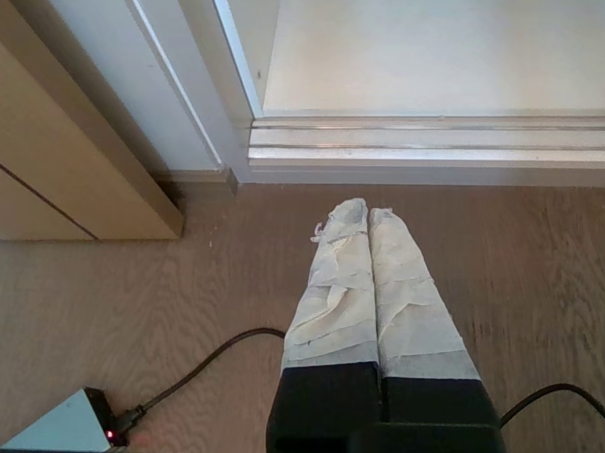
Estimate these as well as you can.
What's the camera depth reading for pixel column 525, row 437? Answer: Roughly 61.9 cm.
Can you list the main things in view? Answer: There are taped gripper fingers, dark cables, a pale blue and black device, a light wooden piece of furniture, a white frame with a track, and a wood-grain floor.
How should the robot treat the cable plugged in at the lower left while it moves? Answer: Avoid snagging or pulling it.
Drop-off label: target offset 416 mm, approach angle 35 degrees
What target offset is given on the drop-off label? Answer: The target offset is 416 mm.
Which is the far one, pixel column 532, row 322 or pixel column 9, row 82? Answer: Pixel column 532, row 322.
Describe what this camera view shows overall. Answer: The camera looks down past two gripper fingers wrapped in pale tape towards a brown wood-grain floor. A white door frame with a track along its bottom is at the top, and a light wooden piece of furniture is on the left. Dark cables run along both sides, and one is plugged into a device at the lower left.
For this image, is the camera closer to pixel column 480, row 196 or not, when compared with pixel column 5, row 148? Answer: Nope.
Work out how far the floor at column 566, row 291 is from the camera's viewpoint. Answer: Roughly 70.5 cm.
